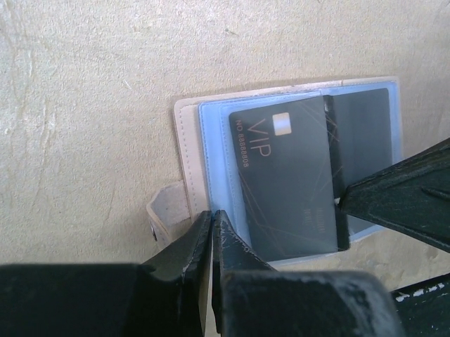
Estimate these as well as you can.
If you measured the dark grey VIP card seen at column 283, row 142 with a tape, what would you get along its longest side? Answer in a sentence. It's 90 millimeters long.
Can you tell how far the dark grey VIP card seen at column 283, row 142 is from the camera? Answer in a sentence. The dark grey VIP card seen at column 283, row 142 sits about 154 millimeters away.
